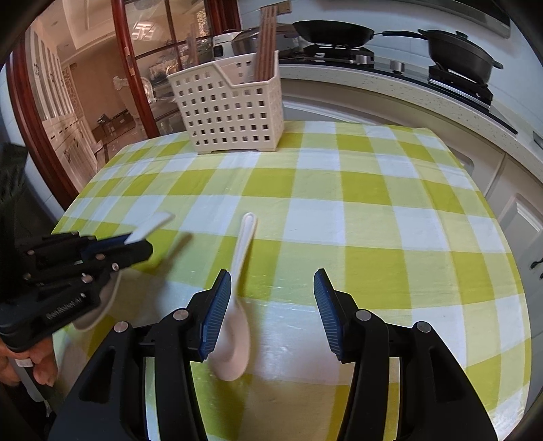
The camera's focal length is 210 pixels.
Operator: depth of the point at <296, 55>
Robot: around 82.7 cm
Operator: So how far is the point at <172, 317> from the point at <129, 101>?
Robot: around 264.8 cm
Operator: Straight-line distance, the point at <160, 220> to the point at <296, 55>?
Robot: around 113.0 cm
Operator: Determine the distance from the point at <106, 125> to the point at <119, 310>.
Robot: around 610.1 cm
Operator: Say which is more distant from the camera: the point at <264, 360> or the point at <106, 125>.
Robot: the point at <106, 125>
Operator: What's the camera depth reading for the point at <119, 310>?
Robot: around 15.1 cm
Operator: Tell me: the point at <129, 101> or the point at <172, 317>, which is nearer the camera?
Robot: the point at <172, 317>
